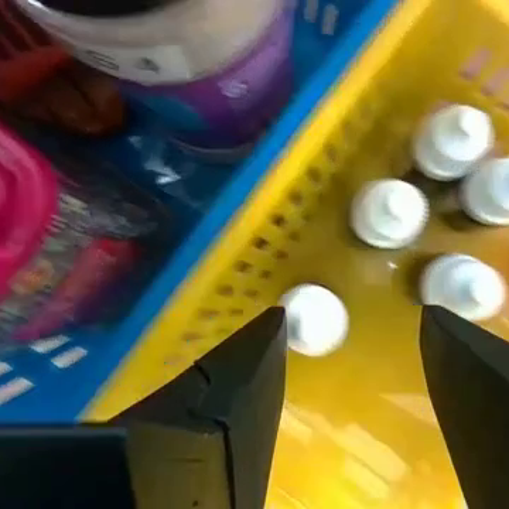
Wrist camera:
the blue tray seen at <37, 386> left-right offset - 0.08 meters to the left
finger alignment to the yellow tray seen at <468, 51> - 0.03 meters to the right; 0.06 meters up
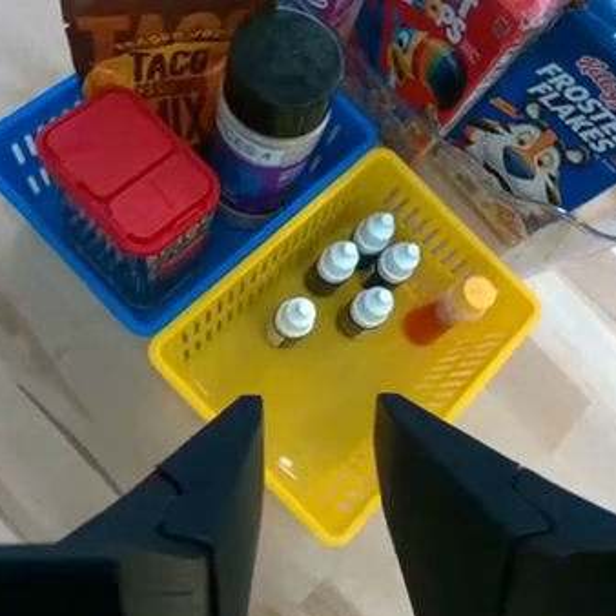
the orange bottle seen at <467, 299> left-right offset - 0.07 meters to the right
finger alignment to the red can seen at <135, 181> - 0.06 meters to the left; 0.03 meters up
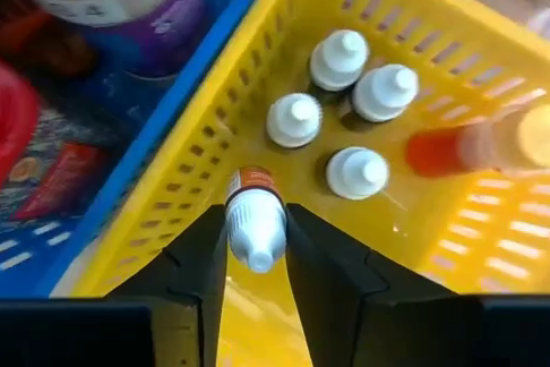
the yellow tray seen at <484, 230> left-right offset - 0.08 meters to the right
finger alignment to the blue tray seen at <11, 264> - 0.08 meters to the left; 0.01 meters down
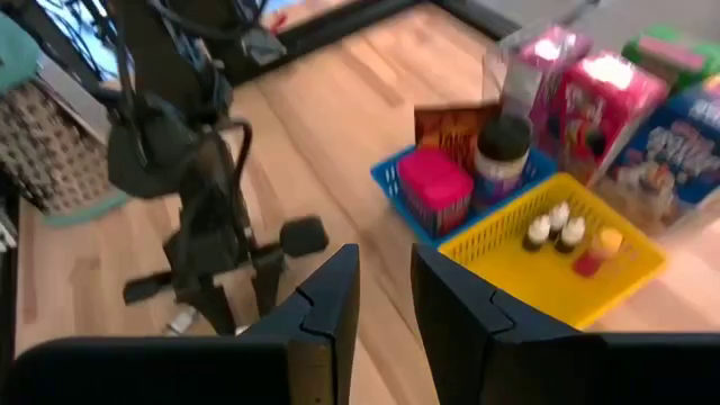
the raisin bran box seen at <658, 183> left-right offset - 0.26 meters to the right
